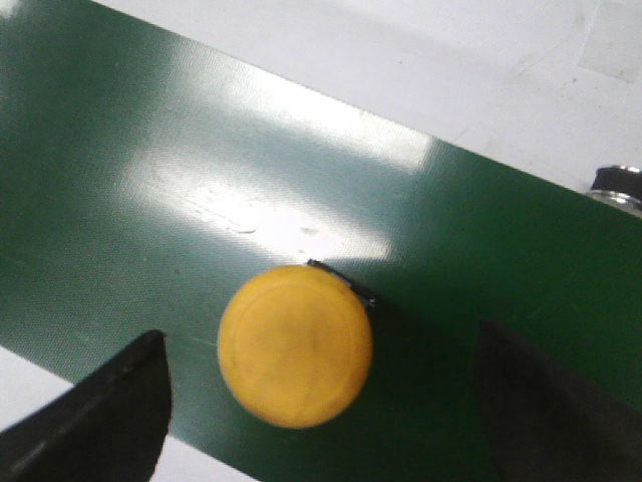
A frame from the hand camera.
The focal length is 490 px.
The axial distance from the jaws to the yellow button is 0.6 centimeters.
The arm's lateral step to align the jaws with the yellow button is 0.8 centimeters to the left.
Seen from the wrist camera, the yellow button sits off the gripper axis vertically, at 0.3 centimeters up.
